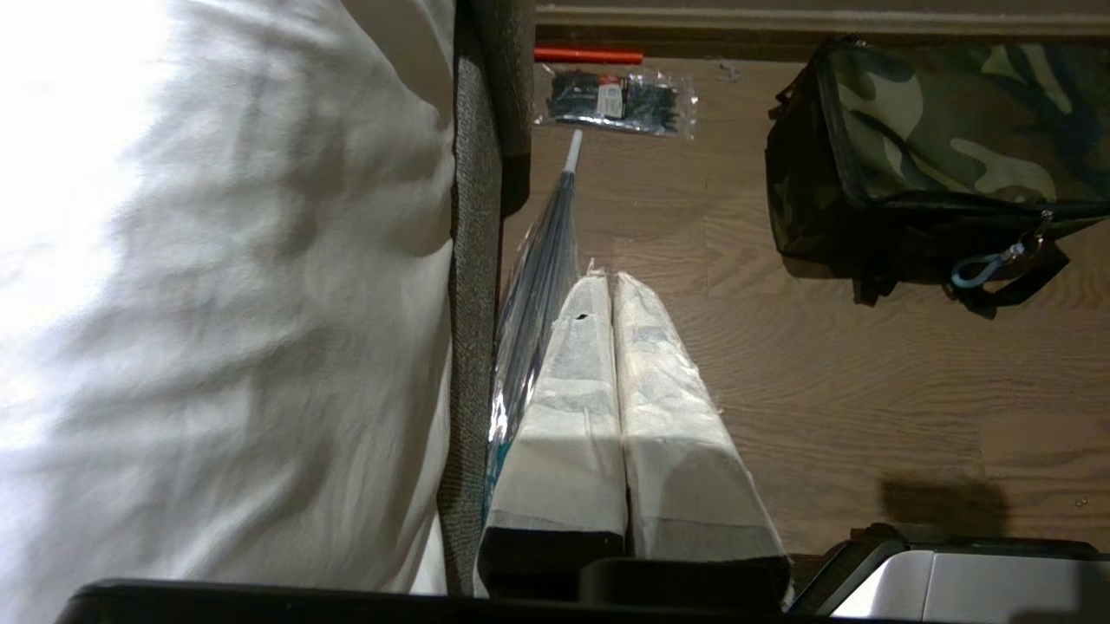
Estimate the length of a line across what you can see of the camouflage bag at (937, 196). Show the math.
Actual span ≈ 27.1 cm
Edges: (935, 281), (941, 45)
Apparent span = √((941 - 935)² + (281 - 45)²) = 236 px
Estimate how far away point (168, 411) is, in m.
0.125
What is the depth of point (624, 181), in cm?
75.3
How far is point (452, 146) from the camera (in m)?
0.390
